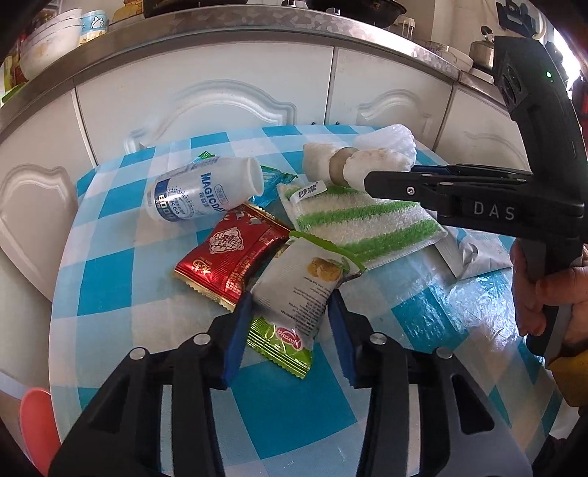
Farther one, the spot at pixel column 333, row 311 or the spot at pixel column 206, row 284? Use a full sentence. Between the spot at pixel column 333, row 311 and the spot at pixel column 206, row 284, the greater distance from the camera belongs to the spot at pixel column 206, row 284.
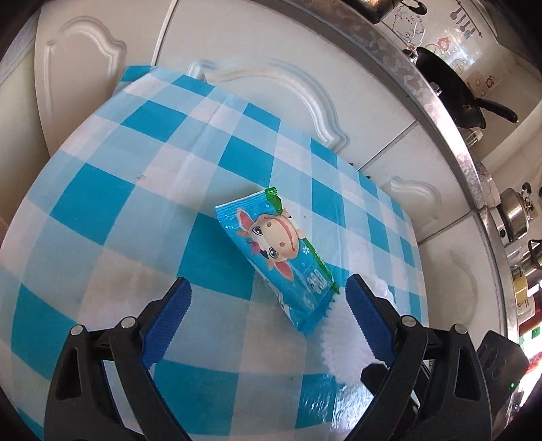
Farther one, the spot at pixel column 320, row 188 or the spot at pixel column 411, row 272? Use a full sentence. Between the spot at pixel column 320, row 188 and the spot at pixel column 411, row 272, the greater distance from the camera belongs to the spot at pixel column 411, row 272.
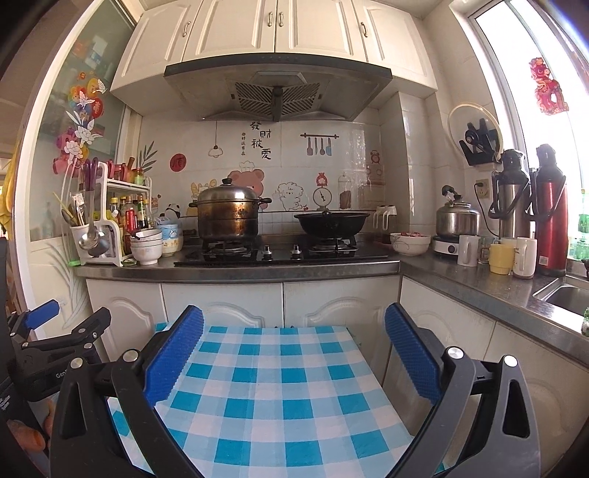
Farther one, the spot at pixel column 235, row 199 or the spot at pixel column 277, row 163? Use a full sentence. Between the spot at pixel column 235, row 199 and the spot at pixel column 277, row 163, the greater distance from the camera belongs to the spot at pixel column 277, row 163.
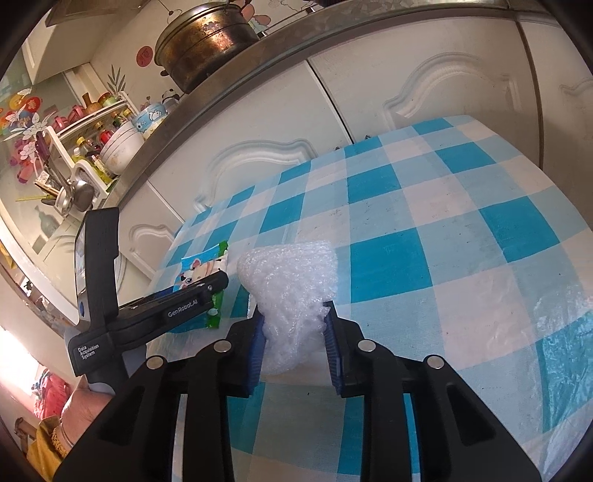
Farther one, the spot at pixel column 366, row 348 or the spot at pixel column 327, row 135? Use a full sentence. Between the spot at pixel column 366, row 348 and the spot at pixel column 327, row 135, the greater distance from the camera belongs to the spot at pixel column 327, row 135.
